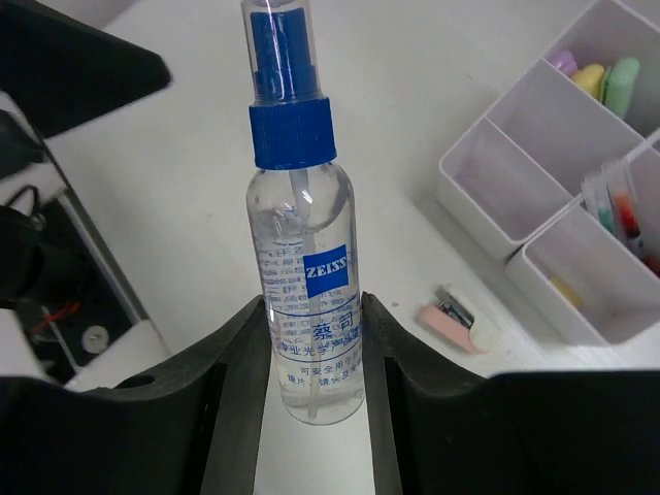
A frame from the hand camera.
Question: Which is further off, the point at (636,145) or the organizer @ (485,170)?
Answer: The organizer @ (485,170) lies farther out.

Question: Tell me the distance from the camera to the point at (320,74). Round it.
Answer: The camera is 46 centimetres from the point at (320,74).

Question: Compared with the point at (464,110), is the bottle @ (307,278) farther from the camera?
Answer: No.

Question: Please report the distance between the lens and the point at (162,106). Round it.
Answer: Approximately 49 centimetres.

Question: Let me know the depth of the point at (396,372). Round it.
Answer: 8 centimetres, roughly.

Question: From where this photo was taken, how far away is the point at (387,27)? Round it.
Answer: 46 centimetres or so.

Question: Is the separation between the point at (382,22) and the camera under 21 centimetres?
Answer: No.

